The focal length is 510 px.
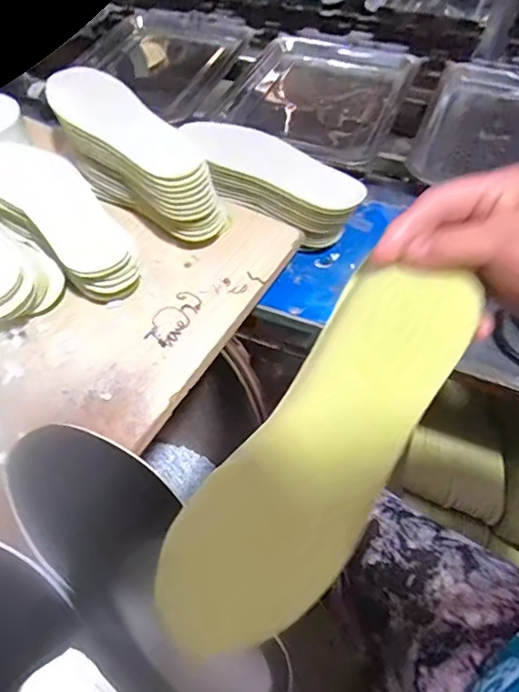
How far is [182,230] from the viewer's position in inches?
22.41

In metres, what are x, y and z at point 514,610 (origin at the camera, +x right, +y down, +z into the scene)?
(0.201, 0.208, 0.401)

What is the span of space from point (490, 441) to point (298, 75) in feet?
2.333

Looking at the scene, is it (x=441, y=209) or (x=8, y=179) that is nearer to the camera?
(x=441, y=209)

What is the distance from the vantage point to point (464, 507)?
29.63 inches

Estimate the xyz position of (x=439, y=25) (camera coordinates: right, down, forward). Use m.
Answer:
(0.367, -0.654, 1.040)

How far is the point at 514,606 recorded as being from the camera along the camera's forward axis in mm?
403

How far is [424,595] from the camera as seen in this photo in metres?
0.431

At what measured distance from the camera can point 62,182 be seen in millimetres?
568

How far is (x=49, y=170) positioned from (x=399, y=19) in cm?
87.3

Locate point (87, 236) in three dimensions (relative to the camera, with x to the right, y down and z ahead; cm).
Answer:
(-17.8, -11.4, 52.7)

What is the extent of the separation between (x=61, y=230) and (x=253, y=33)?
696 millimetres

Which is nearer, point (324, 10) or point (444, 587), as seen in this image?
point (444, 587)

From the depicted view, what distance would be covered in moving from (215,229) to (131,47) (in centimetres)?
64.8

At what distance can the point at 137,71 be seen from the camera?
1014mm

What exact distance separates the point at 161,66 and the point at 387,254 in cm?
96.1

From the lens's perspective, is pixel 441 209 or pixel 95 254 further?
pixel 95 254

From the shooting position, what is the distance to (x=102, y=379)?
1.595ft

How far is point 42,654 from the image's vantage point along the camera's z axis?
346mm

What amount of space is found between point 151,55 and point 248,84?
0.750ft

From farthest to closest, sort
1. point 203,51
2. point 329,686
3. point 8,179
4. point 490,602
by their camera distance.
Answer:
point 203,51 → point 329,686 → point 8,179 → point 490,602

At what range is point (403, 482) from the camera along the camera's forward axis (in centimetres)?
79.3

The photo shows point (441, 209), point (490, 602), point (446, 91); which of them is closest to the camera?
point (441, 209)
